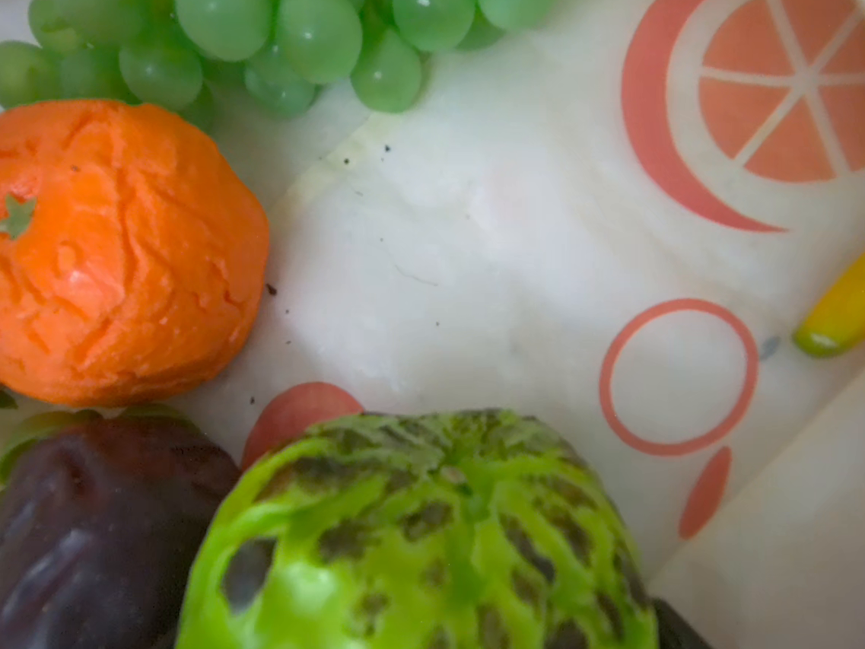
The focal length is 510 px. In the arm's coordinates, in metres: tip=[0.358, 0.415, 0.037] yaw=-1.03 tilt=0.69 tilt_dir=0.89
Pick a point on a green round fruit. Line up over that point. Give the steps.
Green round fruit: pixel (415, 617)
Going straight down, the gripper lands at: (428, 631)
Gap right in the picture ≈ 0.010 m, ignoring height (the point only appears left of the landing spot because of the viewpoint)
Gap up in the picture ≈ 0.014 m
Picture right, in the arm's axes = (cos(yaw), sin(yaw)) = (cos(-1.03), sin(-1.03)) = (0.515, -0.857)
Picture up, in the arm's axes = (-sin(yaw), cos(yaw)) = (0.857, 0.515)
Move = gap right * picture right + gap up * picture up = 0.010 * (0.515, -0.857) + 0.014 * (0.857, 0.515) = (0.017, -0.001) m
New position = tip + move = (0.358, 0.415) + (0.017, -0.001) = (0.375, 0.414) m
Length of the move = sqrt(0.017^2 + (-0.001)^2) = 0.017 m
Lined up to begin with (within 0.02 m)? 0.017 < 0.02, so yes
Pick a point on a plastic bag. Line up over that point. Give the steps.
Plastic bag: pixel (567, 246)
Going straight down, the gripper lands at: (428, 631)
Gap right in the picture ≈ 0.028 m
Gap up in the picture ≈ 0.074 m
Picture right, in the arm's axes = (cos(yaw), sin(yaw)) = (cos(-1.03), sin(-1.03)) = (0.515, -0.857)
Picture up, in the arm's axes = (-sin(yaw), cos(yaw)) = (0.857, 0.515)
Move = gap right * picture right + gap up * picture up = 0.028 * (0.515, -0.857) + 0.074 * (0.857, 0.515) = (0.078, 0.014) m
New position = tip + move = (0.358, 0.415) + (0.078, 0.014) = (0.436, 0.429) m
Length of the move = sqrt(0.078^2 + 0.014^2) = 0.079 m
Lined up to begin with (within 0.02 m)? 0.079 >= 0.02, so no
